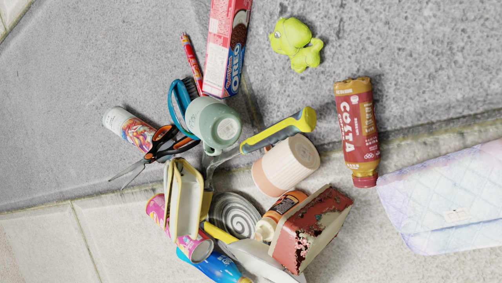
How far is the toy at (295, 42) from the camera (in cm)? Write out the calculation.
Edge pixels: (276, 23), (319, 64)
True size across the line of sight ≈ 10.2 cm
Size in pixels = sqrt((319 - 276)^2 + (64 - 23)^2) = 59 px
Focal length ≈ 360 px
Depth = focal length * true size / size in pixels = 360 * 10.2 / 59 = 62.2 cm
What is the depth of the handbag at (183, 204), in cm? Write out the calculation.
Edge pixels: (175, 157), (175, 242)
True size across the line of sight ≈ 19.1 cm
Size in pixels = 242 - 157 = 85 px
Depth = focal length * true size / size in pixels = 360 * 19.1 / 85 = 80.9 cm
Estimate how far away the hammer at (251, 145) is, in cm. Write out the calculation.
Edge pixels: (203, 175), (313, 109)
True size across the line of sight ≈ 24.3 cm
Size in pixels = sqrt((313 - 203)^2 + (175 - 109)^2) = 128 px
Depth = focal length * true size / size in pixels = 360 * 24.3 / 128 = 68.3 cm
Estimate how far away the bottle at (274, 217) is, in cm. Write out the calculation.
Edge pixels: (298, 190), (257, 240)
True size across the line of sight ≈ 12.0 cm
Size in pixels = sqrt((298 - 257)^2 + (240 - 190)^2) = 65 px
Depth = focal length * true size / size in pixels = 360 * 12.0 / 65 = 66.5 cm
